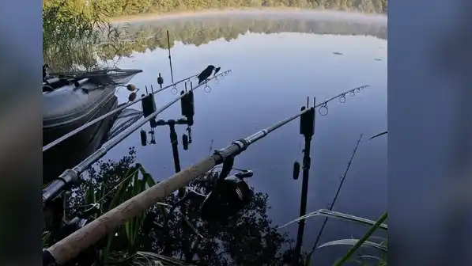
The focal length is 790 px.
- How far away does the rod blank at (157, 193) sit from the point where this was shot? Round it. Say it as you would aloud.
- nine feet
